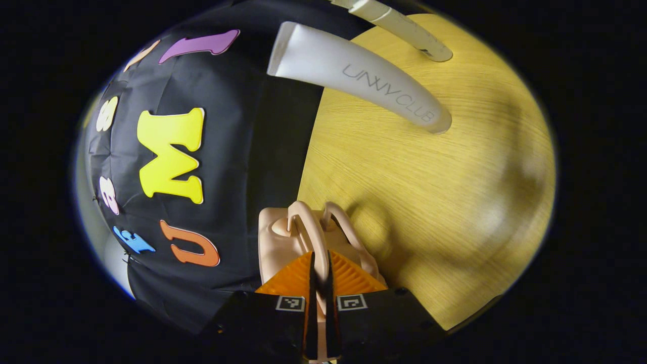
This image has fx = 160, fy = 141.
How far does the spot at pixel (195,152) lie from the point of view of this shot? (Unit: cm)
Approx. 36.8 cm.
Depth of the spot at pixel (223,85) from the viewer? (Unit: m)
Approx. 0.303 m.
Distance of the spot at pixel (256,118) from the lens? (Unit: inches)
Approx. 15.3 in.
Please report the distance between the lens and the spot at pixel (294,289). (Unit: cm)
Approx. 7.6 cm.
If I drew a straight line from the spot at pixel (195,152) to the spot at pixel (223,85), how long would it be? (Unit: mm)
Approx. 242 mm.
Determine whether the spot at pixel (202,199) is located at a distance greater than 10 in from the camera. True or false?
True.
